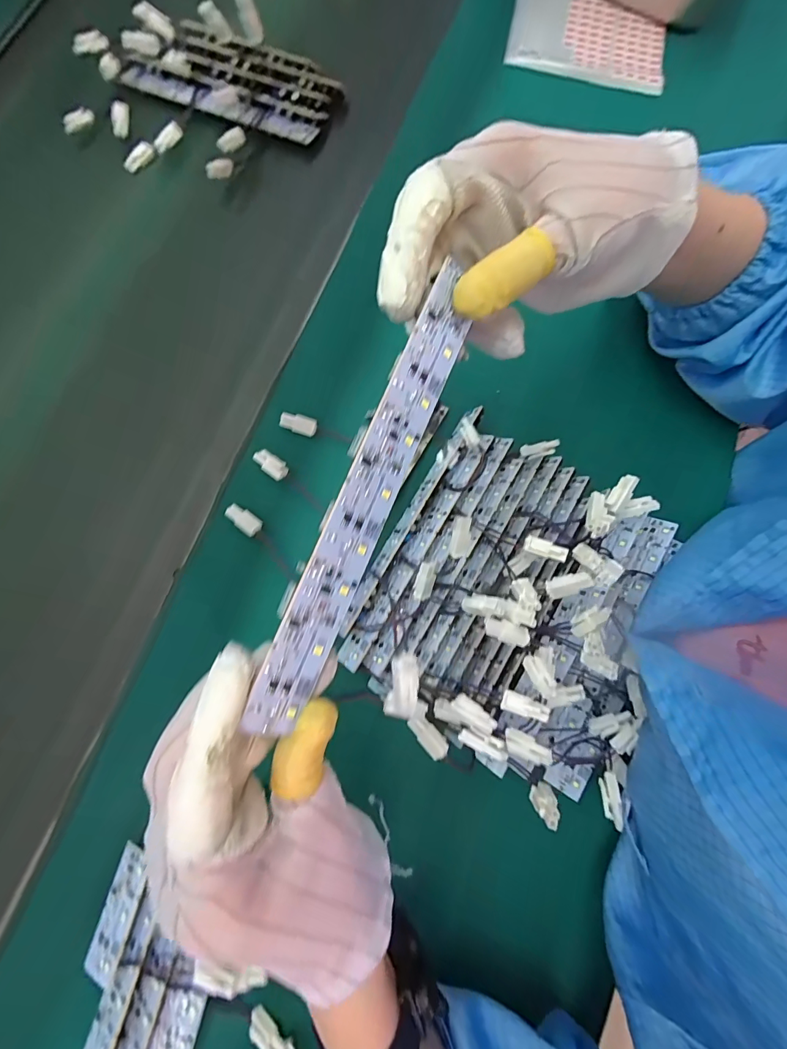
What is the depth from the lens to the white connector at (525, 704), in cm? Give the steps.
Edge pixels: (501, 698), (549, 716)
True span parallel to the image plane ≈ 2.8 cm
Span in pixels = √((549 - 501)² + (716 - 698)²) = 51 px
Focal length ≈ 430 px
Distance from the camera = focal length × true span / span in pixels = 430 × 2.8 / 51 = 23.6 cm
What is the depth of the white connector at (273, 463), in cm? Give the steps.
Edge pixels: (255, 452), (287, 477)
True span parallel to the image plane ≈ 3.0 cm
Span in pixels = √((287 - 255)² + (477 - 452)²) = 41 px
Distance from the camera = focal length × true span / span in pixels = 430 × 3.0 / 41 = 31.5 cm
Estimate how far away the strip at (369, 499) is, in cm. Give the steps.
Edge pixels: (461, 271), (260, 735)
True span parallel to the image plane ≈ 19.3 cm
Span in pixels = √((461 - 260)² + (735 - 271)²) = 506 px
Distance from the camera = focal length × true span / span in pixels = 430 × 19.3 / 506 = 16.4 cm
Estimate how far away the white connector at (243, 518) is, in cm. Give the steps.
Edge pixels: (227, 507), (259, 532)
True span parallel to the image plane ≈ 2.9 cm
Span in pixels = √((259 - 227)² + (532 - 507)²) = 41 px
Distance from the camera = focal length × true span / span in pixels = 430 × 2.9 / 41 = 30.4 cm
